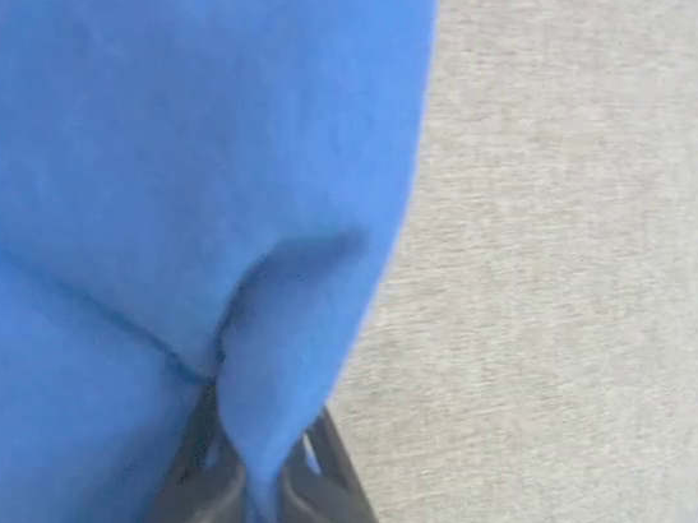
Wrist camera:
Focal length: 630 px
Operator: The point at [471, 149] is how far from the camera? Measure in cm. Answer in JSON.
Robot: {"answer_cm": 18.1}
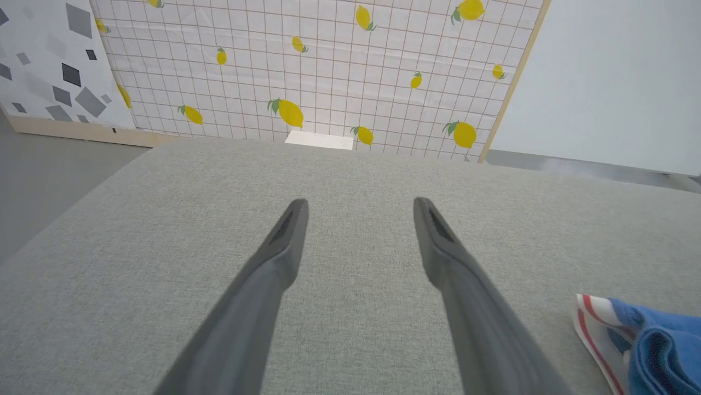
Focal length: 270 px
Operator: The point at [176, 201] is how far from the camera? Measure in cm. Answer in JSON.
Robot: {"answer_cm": 28.6}
